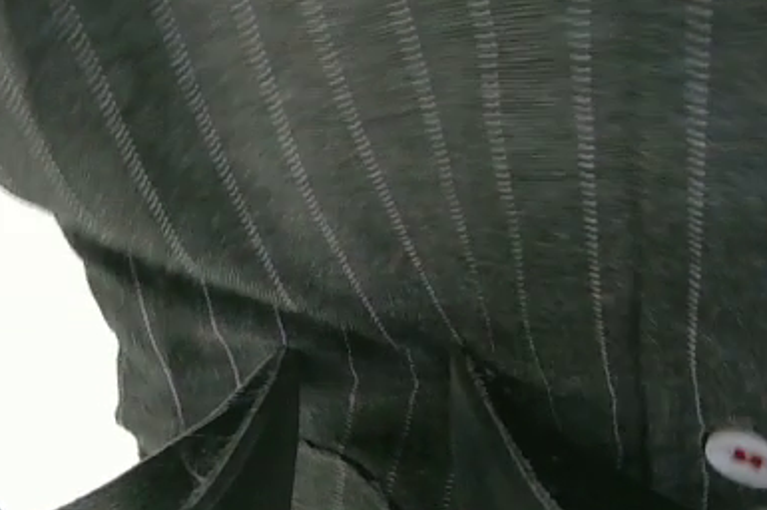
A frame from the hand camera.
With respect to the gripper, is the cloth at (614, 90) located on the left or on the right? right
What distance separates the cloth at (614, 90) from the camera? 9.1 centimetres
Tell me the sideways offset of the small white button at (748, 459) relative to the end effector. right: 5.5 centimetres
How far is the small white button at (748, 459) from where the picture was taken? 11.4 centimetres
